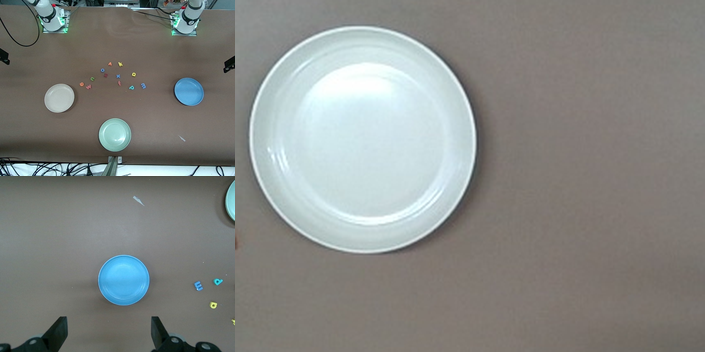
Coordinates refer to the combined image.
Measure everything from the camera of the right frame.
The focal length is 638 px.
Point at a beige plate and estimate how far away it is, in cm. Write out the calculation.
Pixel: (363, 138)
Edge pixels: (248, 140), (477, 140)
Apparent size = 477 - 248 = 229 px
Real size ≈ 20.1 cm
Depth = focal length · real size / apparent size = 638 · 20.1 / 229 = 56.0 cm
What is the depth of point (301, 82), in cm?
56.5
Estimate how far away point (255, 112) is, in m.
0.553
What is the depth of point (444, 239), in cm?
59.4
